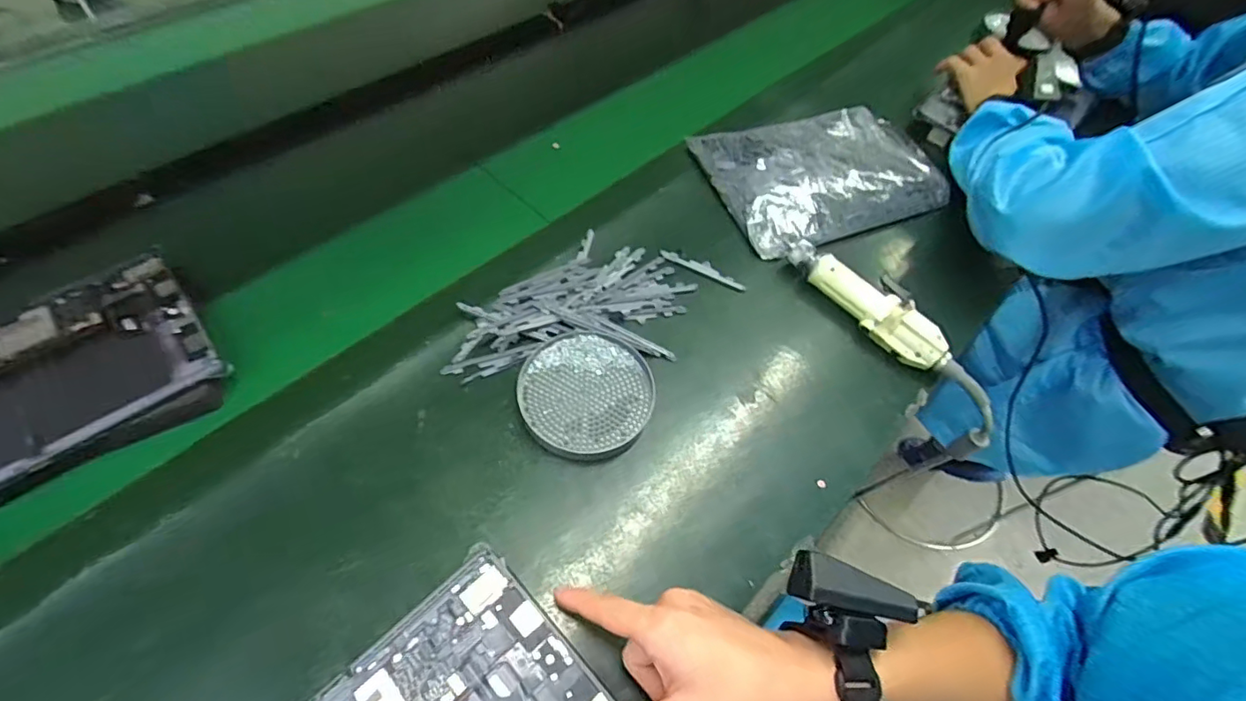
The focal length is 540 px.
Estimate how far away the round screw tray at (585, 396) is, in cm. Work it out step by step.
Edges: (516, 396), (656, 396)
Physical size ~ 12.3 cm
Size in the image = 656 - 516 = 140 px
Distance from the camera = focal length * physical size / size in the image = 540 * 12.3 / 140 = 47.4 cm
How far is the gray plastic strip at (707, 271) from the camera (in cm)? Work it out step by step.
Edges: (659, 250), (746, 287)
Physical size ~ 9.8 cm
Size in the image = sqrt((746 - 659)**2 + (287 - 250)**2) = 95 px
Distance from the camera = focal length * physical size / size in the image = 540 * 9.8 / 95 = 55.7 cm
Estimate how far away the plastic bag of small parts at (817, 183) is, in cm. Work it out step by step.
Edges: (724, 207), (919, 146)
Physical size ~ 23.8 cm
Size in the image = sqrt((919 - 724)**2 + (207 - 146)**2) = 204 px
Distance from the camera = focal length * physical size / size in the image = 540 * 23.8 / 204 = 63.0 cm
